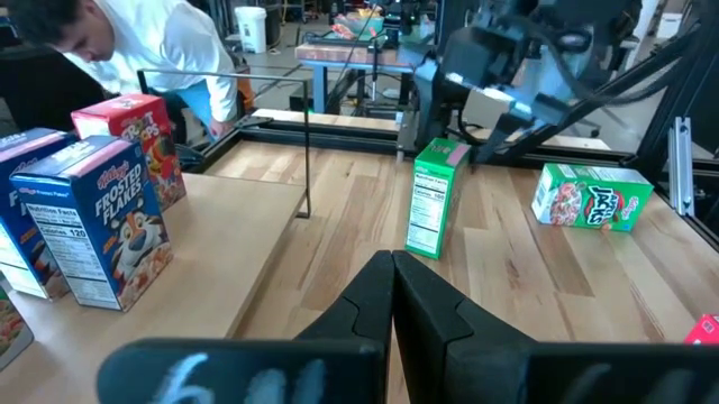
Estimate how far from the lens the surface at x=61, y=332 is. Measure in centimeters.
About 27.5 centimeters.
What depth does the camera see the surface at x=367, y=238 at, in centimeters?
About 46.1 centimeters.
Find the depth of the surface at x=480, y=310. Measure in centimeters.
About 6.9 centimeters.
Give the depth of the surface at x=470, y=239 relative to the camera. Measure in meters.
About 0.464 meters.
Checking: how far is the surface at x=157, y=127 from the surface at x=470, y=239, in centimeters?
About 38.4 centimeters.
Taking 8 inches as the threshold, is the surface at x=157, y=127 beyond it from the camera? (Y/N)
Y.
